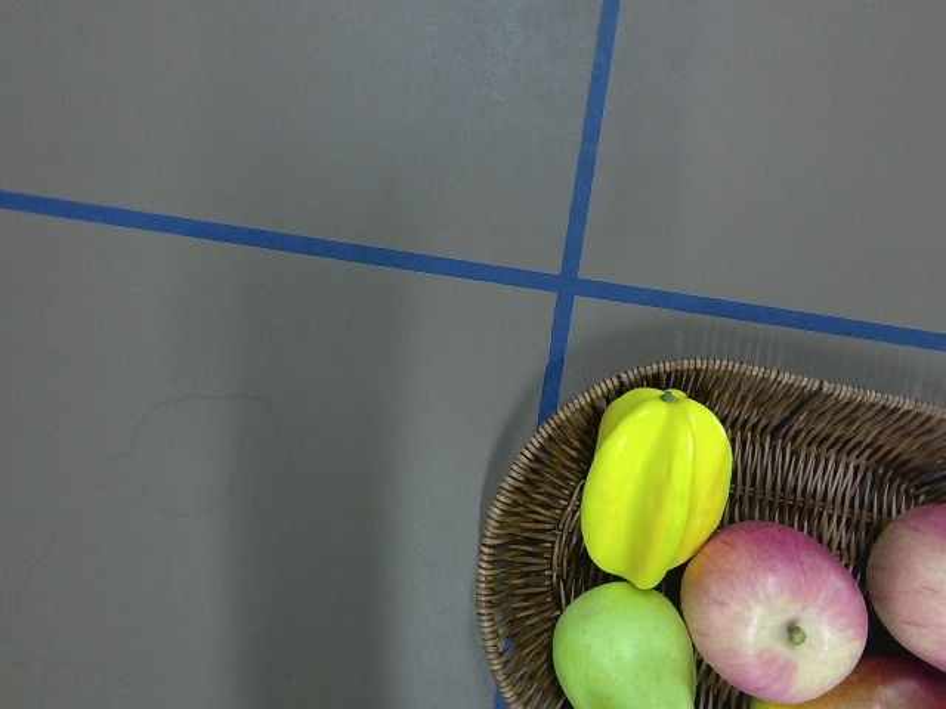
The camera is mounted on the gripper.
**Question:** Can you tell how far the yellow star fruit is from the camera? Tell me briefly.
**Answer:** The camera is separated from the yellow star fruit by 31.6 cm.

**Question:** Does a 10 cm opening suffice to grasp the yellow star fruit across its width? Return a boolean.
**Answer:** true

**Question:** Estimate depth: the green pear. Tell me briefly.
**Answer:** The camera sees the green pear at a depth of 32.8 cm.

